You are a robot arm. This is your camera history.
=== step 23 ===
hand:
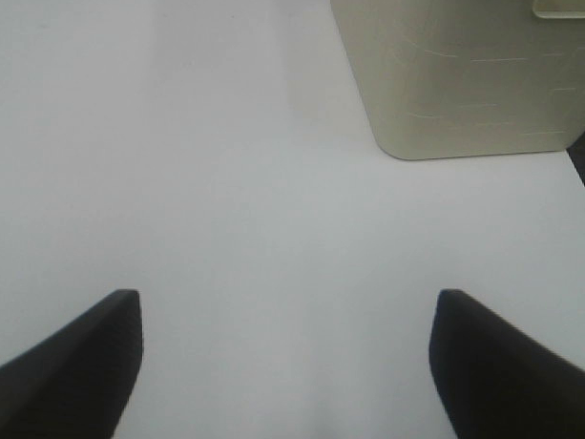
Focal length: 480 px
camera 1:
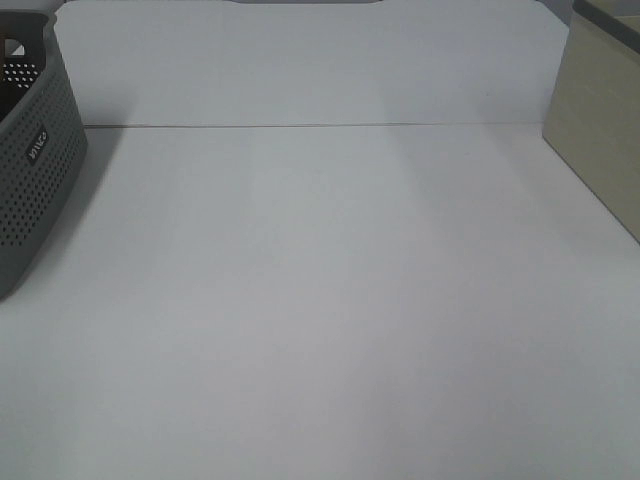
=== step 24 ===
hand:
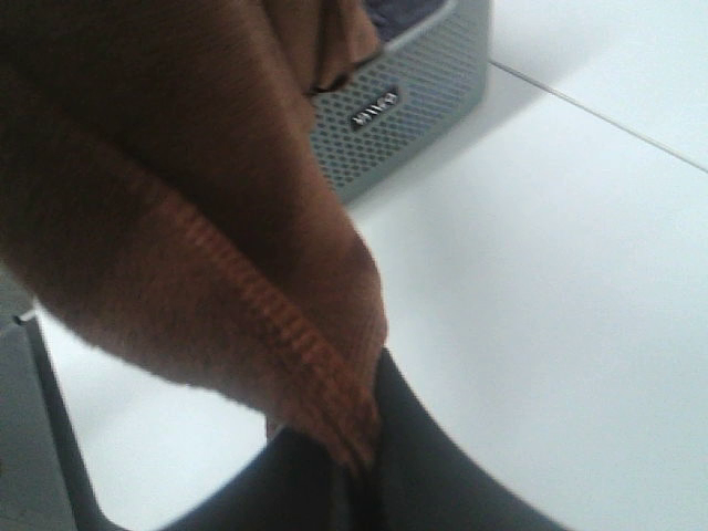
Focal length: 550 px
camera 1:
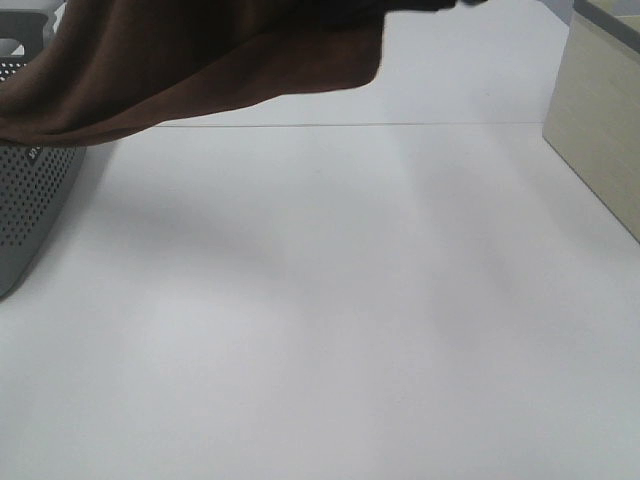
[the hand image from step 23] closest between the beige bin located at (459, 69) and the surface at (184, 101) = The beige bin located at (459, 69).
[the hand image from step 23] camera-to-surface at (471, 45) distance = 339 mm.
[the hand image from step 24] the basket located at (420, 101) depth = 531 mm.
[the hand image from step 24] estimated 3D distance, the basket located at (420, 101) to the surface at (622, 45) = 252 mm.
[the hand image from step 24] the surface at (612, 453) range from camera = 388 mm.
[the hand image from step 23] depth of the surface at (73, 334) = 93 mm.
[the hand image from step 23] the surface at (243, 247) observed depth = 394 mm.
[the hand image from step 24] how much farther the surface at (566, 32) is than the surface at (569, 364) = 214 mm.
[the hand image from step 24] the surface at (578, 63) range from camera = 609 mm.
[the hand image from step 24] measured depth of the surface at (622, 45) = 607 mm.
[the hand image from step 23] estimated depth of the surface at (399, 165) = 454 mm.
